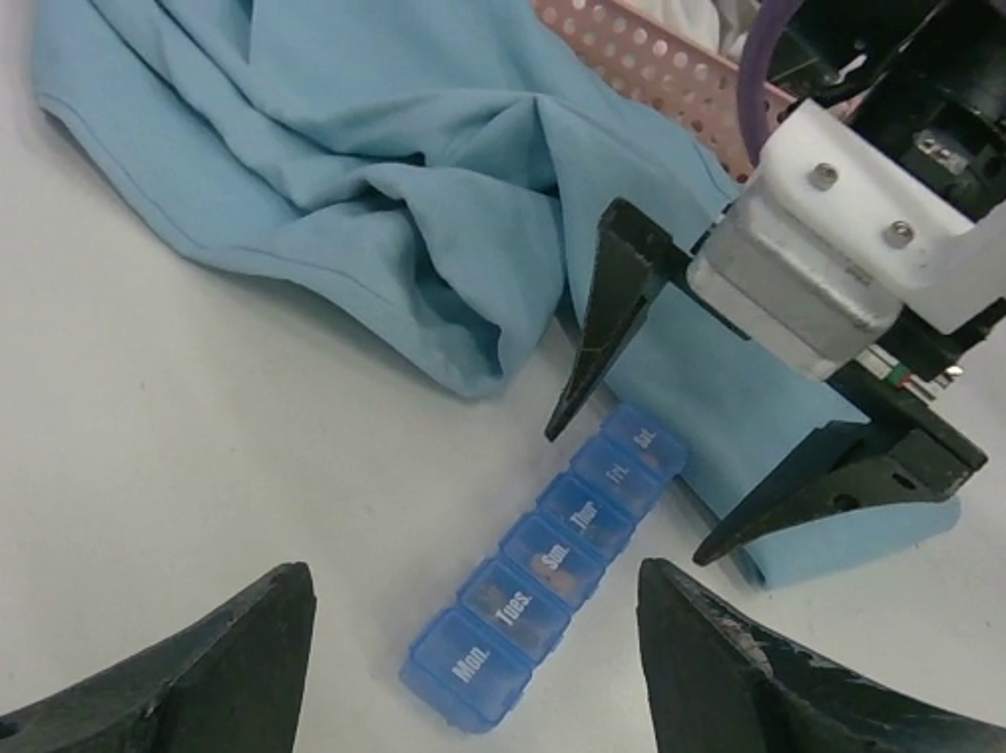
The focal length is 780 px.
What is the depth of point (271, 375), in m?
0.335
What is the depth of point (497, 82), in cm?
47.1
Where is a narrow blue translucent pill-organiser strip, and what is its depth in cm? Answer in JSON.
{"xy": [469, 666], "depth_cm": 26.2}
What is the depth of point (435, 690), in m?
0.257
